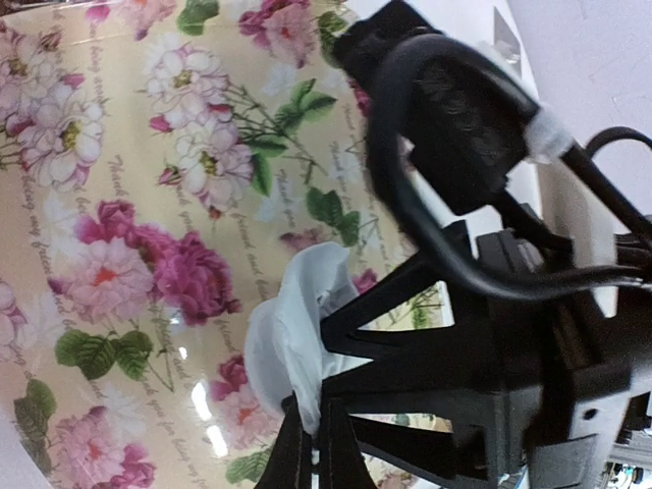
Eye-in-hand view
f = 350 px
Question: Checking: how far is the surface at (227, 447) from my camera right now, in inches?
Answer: Maybe 5.0 inches.

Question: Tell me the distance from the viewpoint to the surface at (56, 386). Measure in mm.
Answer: Maybe 93 millimeters.

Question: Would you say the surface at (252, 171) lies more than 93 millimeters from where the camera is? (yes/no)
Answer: yes

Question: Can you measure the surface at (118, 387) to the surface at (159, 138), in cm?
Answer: They're about 9.5 centimeters apart.

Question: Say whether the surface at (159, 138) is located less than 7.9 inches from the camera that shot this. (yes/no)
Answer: yes

